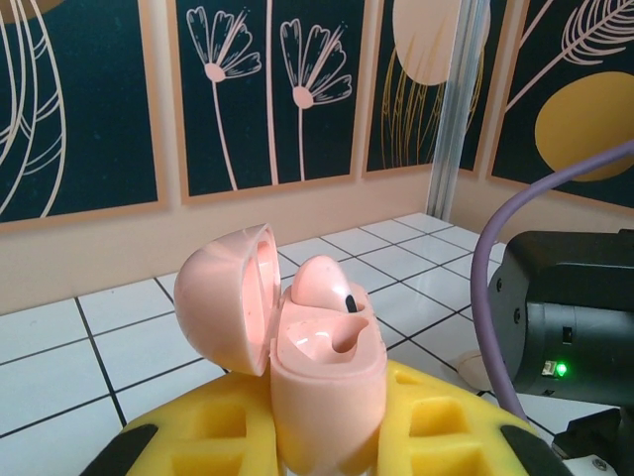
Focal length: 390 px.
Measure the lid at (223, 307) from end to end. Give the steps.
Physical size ~ 2.6 cm
Edge pixels: (213, 361), (238, 231)
Apparent size = sqrt((238 - 213)**2 + (361 - 231)**2) = 132 px
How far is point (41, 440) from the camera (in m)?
0.311
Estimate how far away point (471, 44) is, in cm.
78.0
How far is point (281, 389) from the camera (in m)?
0.063
